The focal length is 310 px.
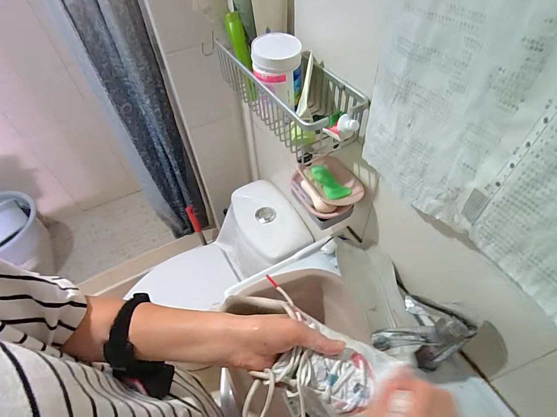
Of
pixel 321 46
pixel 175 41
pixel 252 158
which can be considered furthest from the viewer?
pixel 252 158

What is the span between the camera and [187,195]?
1337mm

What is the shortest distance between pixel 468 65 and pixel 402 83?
87 millimetres

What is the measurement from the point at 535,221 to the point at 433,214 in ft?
0.425

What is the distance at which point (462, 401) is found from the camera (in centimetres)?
52.9

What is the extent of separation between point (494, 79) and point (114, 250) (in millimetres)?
2036

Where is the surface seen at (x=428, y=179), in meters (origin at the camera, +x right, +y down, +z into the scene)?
(0.196, -0.037, 0.413)

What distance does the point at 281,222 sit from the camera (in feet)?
3.382

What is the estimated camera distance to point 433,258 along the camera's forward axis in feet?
1.985

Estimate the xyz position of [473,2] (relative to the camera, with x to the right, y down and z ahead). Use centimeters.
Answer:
(17.1, -18.0, 27.7)

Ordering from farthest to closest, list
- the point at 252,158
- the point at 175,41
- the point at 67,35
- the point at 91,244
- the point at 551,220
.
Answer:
the point at 91,244 > the point at 252,158 > the point at 175,41 > the point at 67,35 > the point at 551,220

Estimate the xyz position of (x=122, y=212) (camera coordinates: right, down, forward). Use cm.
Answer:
(-100.2, 2.7, 199.7)

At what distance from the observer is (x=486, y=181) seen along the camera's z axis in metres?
0.335

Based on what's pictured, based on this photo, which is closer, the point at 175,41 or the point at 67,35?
the point at 67,35

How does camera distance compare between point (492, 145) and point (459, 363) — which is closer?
point (492, 145)

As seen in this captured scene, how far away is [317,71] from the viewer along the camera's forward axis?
0.582 metres

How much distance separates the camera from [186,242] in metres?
1.594

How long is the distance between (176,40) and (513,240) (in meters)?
1.020

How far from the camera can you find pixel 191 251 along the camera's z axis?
1.261m

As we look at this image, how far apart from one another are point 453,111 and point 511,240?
0.151 meters

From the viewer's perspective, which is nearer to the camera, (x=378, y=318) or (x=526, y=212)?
(x=526, y=212)

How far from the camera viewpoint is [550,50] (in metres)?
0.246

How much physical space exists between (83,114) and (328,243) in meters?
1.590
